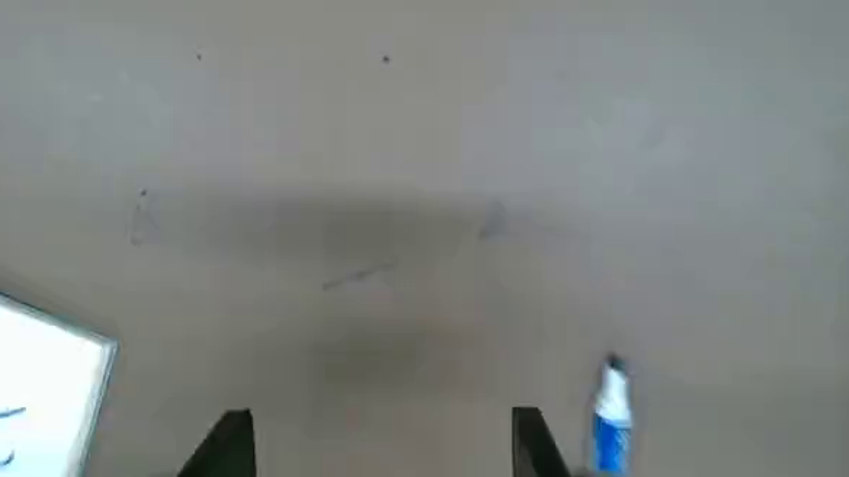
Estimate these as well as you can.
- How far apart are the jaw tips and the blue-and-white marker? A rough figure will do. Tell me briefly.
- Looks like 182 millimeters.
